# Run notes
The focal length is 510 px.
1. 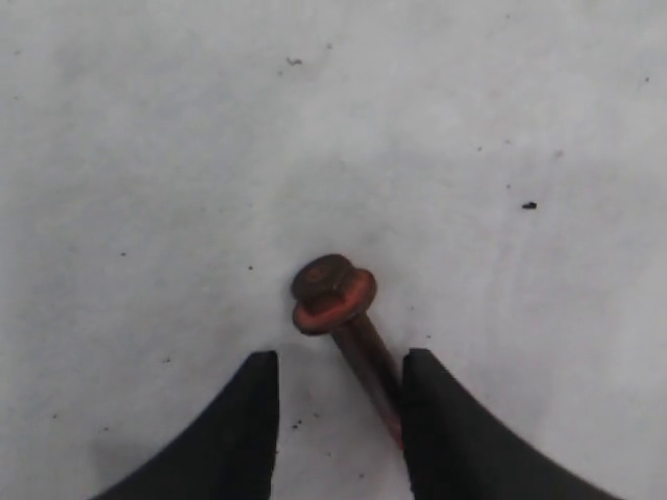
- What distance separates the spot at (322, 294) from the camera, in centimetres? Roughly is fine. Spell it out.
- Eleven centimetres
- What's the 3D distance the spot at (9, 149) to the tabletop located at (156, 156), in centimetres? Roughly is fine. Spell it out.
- Three centimetres
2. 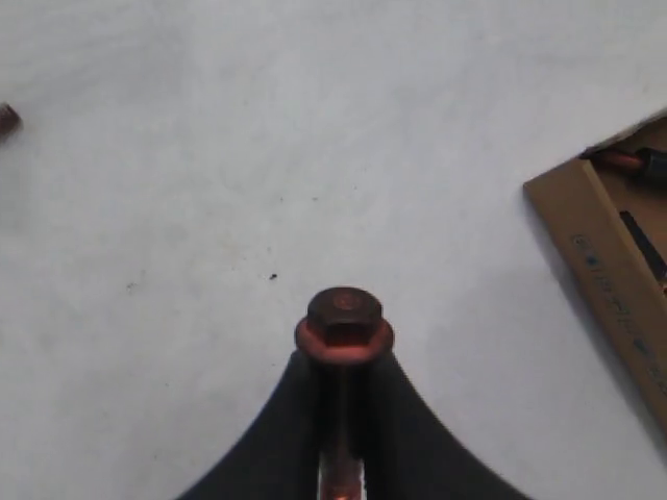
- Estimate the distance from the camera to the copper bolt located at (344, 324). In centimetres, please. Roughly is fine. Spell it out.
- Nine centimetres
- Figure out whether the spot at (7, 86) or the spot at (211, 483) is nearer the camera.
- The spot at (211, 483)
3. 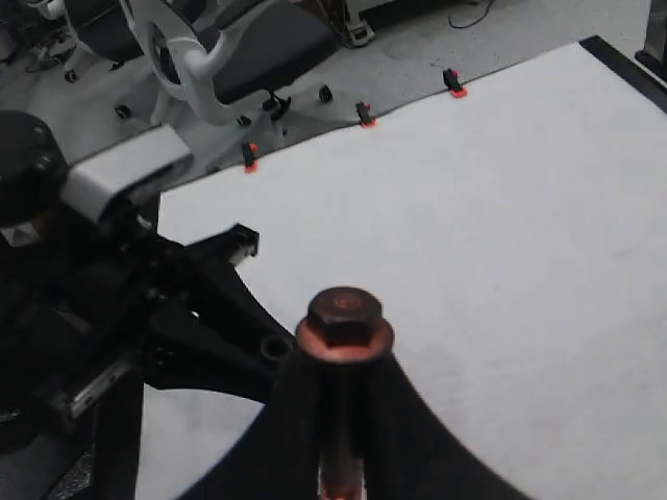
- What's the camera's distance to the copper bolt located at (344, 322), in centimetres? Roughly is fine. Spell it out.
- Nine centimetres
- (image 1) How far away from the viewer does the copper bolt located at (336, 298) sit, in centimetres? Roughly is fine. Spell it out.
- Eleven centimetres
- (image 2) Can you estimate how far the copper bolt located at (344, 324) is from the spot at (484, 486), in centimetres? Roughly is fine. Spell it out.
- Four centimetres
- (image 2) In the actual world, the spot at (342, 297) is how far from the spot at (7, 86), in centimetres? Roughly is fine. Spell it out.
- Seventeen centimetres
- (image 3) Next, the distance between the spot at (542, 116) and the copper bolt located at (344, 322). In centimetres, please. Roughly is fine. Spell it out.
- Fifty-eight centimetres
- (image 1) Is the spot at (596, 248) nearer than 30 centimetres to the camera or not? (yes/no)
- Yes
